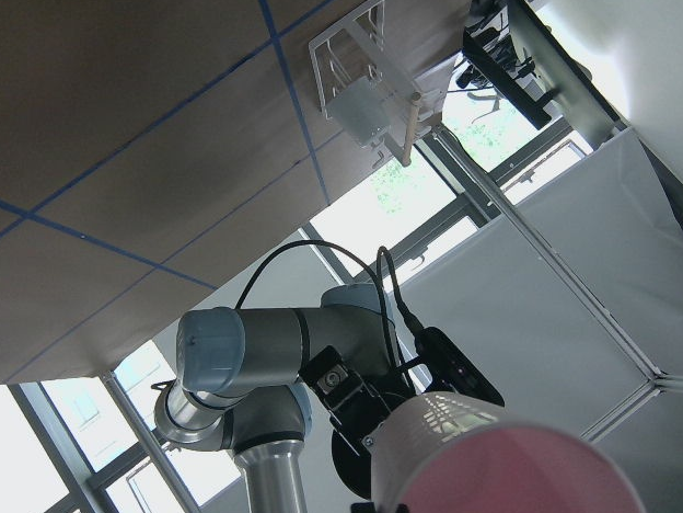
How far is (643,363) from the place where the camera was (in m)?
1.307

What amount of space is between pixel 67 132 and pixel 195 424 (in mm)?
374

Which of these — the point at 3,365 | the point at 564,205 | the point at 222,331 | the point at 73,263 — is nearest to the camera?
the point at 222,331

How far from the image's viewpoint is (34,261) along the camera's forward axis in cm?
74.8

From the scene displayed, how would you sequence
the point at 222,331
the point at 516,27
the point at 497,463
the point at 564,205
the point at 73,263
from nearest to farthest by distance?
1. the point at 497,463
2. the point at 222,331
3. the point at 73,263
4. the point at 516,27
5. the point at 564,205

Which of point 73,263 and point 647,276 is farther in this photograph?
point 647,276

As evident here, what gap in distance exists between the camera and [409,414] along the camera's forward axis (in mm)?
197

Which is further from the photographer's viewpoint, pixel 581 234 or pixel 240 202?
pixel 581 234

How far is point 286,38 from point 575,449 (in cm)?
65.8

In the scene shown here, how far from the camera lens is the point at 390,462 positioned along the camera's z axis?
6.92 inches

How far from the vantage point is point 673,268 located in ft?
8.694

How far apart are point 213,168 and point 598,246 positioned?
2.376 m

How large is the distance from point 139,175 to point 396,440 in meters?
0.663

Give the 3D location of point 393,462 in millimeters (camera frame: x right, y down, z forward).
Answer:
(18, 70, 173)

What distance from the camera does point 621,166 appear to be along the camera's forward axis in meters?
2.719

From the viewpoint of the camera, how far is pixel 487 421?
0.164 meters

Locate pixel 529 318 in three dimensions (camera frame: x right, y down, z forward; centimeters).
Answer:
(92.2, 30.4, 249.7)

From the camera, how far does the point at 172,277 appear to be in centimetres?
114.6

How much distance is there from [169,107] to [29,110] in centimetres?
17.5

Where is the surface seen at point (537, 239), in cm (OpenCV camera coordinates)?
(53.7, -4.6, 139.1)

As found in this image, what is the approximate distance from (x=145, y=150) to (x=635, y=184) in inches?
107.48

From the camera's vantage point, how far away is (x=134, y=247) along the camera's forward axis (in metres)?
0.913
